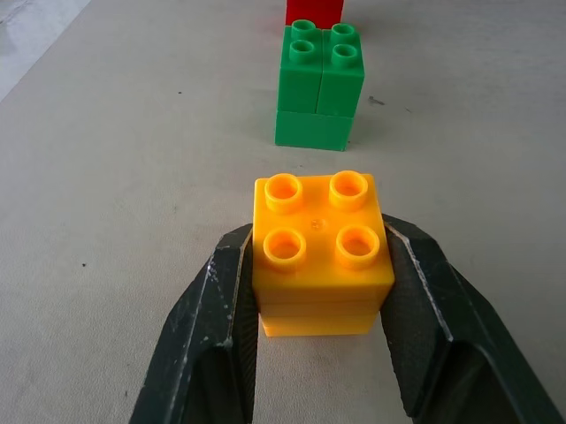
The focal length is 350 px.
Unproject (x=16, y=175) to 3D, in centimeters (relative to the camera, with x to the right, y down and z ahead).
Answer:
(-10.2, -1.5, 13.1)

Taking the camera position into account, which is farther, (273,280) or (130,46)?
(130,46)

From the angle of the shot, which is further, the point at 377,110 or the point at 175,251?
the point at 377,110

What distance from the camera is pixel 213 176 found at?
0.435 feet

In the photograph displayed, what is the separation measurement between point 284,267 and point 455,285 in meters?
0.036

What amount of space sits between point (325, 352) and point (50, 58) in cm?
19.5

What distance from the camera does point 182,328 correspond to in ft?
0.211

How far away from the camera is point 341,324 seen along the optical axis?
86 mm

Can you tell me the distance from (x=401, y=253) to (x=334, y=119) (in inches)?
3.17

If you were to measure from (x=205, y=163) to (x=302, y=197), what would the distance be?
2.32 inches

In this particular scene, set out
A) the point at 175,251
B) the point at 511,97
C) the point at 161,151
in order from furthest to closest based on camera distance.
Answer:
the point at 511,97, the point at 161,151, the point at 175,251

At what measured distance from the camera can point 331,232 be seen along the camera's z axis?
0.283 feet

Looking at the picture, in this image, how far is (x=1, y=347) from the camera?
0.095 metres

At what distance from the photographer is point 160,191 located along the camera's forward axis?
5.04 inches

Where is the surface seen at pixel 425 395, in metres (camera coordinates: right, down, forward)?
(0.027, 0.035, 0.066)

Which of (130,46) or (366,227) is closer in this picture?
(366,227)

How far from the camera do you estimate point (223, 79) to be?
0.559 ft

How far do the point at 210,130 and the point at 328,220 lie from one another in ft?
0.272

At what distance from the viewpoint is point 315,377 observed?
3.45 inches

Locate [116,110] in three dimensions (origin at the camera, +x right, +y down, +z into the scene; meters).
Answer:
(-0.075, -0.046, 0.155)

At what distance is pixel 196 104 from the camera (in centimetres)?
15.8

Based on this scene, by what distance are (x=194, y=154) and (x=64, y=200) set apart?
0.164 feet

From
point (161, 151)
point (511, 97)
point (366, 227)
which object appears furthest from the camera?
point (511, 97)
